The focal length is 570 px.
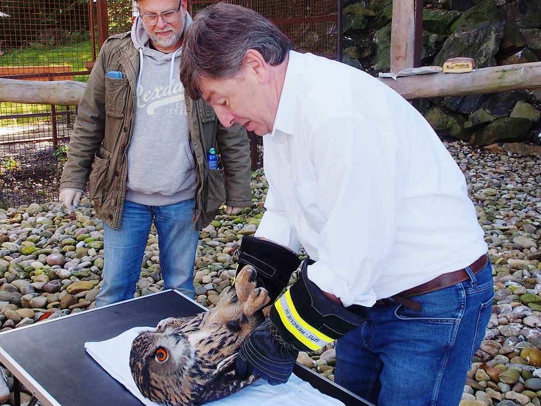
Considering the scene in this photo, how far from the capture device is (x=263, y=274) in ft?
5.63

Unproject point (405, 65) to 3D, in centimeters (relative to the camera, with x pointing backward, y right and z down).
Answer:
(-502, 120, -122)

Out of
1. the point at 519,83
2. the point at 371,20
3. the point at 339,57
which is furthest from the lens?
the point at 371,20

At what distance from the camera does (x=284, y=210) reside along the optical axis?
65.3 inches

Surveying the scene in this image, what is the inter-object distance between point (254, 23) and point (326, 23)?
522cm

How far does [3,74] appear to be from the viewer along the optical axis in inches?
240

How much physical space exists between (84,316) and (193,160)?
0.85 metres

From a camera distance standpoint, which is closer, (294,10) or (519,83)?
(519,83)

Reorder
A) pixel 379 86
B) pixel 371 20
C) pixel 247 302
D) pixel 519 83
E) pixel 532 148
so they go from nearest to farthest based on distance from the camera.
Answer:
pixel 379 86 → pixel 247 302 → pixel 519 83 → pixel 532 148 → pixel 371 20

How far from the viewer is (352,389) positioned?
1754 millimetres

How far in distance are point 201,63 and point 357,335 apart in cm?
87

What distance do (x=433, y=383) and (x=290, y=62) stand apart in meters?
0.86

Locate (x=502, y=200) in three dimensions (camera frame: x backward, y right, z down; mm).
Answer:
(-6016, 2459, -31)

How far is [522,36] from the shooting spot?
869cm

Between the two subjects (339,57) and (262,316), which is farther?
(339,57)

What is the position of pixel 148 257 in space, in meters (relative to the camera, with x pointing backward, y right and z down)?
(-4.54, -0.98, 0.44)

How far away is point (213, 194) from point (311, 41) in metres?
3.96

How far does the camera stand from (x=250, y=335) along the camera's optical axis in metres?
1.46

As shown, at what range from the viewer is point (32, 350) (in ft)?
6.37

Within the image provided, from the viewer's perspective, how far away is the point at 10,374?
2.81 meters

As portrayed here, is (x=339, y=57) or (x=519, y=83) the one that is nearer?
(x=519, y=83)

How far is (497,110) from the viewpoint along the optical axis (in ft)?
28.1

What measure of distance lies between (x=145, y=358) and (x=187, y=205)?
1.08 m
